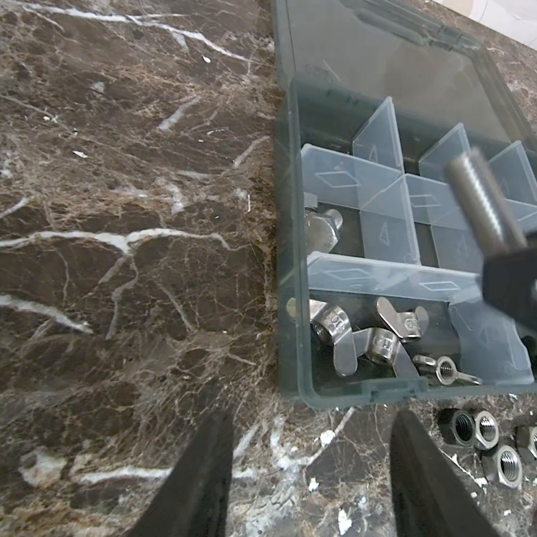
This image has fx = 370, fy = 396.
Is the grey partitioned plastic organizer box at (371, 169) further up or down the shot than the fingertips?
Up
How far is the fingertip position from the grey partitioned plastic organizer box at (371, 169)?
About 17.6cm
